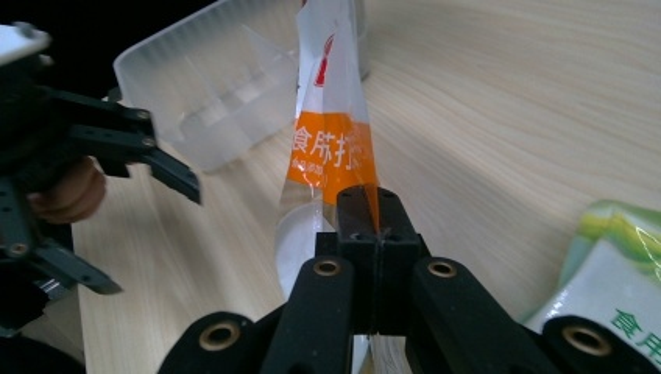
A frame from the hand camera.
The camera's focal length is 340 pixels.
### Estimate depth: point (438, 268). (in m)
Roughly 0.071m from the viewpoint.

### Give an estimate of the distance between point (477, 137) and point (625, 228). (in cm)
About 11.6cm.

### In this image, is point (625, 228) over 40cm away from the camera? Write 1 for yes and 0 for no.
0

